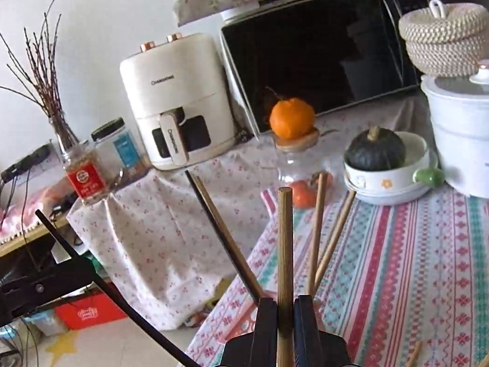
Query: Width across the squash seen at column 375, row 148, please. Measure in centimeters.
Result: 9.9 cm
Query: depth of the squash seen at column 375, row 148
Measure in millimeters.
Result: 552 mm
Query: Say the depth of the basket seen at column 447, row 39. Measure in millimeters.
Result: 441 mm
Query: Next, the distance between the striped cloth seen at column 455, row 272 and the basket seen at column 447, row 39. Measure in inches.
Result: 13.7 in
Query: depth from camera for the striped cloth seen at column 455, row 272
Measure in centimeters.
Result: 41.0 cm
